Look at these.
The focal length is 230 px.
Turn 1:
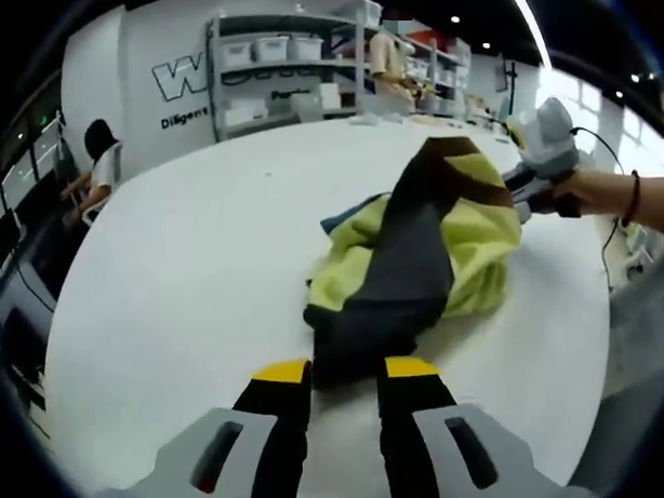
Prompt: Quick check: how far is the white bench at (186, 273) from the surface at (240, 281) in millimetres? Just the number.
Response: 73

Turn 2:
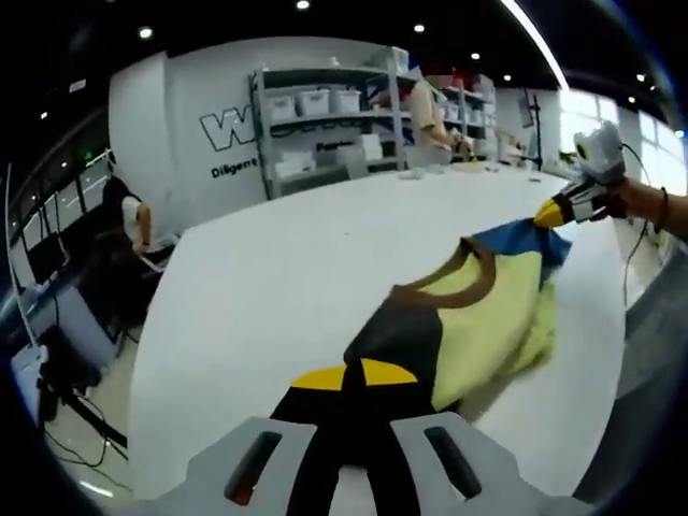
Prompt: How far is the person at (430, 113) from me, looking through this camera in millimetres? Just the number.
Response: 1331

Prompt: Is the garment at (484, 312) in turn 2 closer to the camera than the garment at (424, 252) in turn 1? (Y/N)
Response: N

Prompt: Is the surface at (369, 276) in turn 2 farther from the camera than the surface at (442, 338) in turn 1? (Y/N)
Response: Y

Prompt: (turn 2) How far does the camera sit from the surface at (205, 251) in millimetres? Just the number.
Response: 561

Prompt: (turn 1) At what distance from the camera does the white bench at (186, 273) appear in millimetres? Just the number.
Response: 213

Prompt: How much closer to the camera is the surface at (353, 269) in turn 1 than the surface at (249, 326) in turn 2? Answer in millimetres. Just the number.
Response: 121

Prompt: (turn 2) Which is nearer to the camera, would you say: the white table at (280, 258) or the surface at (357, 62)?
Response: white table at (280, 258)

